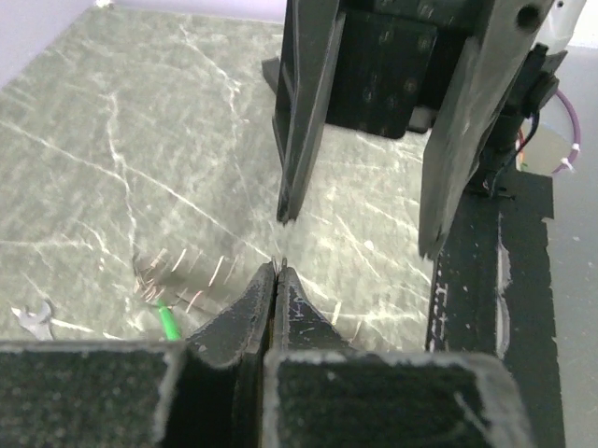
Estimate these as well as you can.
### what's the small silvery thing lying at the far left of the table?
it looks like a small metal wrench or spanner head.

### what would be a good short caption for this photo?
robot grippers over a marbled tabletop

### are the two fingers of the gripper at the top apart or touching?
apart

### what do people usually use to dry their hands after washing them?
a towel

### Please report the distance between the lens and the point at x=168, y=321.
41.4 centimeters

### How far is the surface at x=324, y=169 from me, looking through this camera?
52.5 centimeters

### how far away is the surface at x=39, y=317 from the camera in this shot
42.1 centimeters

